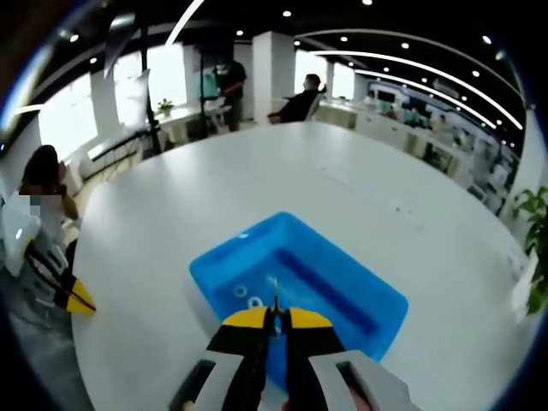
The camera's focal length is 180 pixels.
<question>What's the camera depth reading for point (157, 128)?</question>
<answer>Around 61.4 cm.</answer>
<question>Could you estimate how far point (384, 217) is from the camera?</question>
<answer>Somewhere near 29.1 cm.</answer>
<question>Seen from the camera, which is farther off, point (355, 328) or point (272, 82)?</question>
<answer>Point (272, 82), it's more distant.</answer>
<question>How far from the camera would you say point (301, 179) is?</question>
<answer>I'd say 38.1 cm.</answer>
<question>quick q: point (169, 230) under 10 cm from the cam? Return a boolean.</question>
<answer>False</answer>
